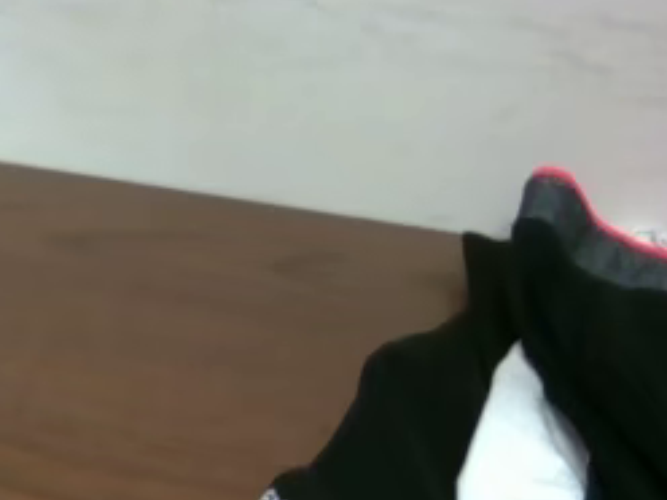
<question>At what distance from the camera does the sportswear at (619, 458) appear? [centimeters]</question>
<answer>36.7 centimeters.</answer>
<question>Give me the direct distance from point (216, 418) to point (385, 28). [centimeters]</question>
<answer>29.6 centimeters.</answer>
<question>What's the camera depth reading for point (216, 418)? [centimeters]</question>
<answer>39.2 centimeters.</answer>
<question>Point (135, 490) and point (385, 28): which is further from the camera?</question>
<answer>Point (385, 28).</answer>
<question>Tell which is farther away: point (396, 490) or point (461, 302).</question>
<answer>Point (461, 302).</answer>
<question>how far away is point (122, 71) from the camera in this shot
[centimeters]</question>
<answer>58.3 centimeters.</answer>
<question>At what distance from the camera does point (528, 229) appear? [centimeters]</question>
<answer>52.9 centimeters.</answer>
